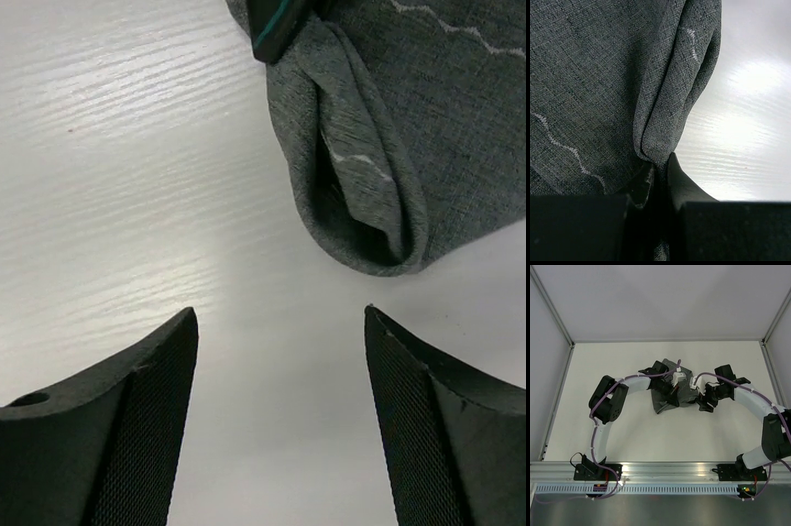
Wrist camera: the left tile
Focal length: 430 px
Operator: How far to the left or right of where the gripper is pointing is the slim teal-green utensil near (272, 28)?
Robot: Left: 0.002 m.
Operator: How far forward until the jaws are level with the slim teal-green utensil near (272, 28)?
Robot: 0.102 m.
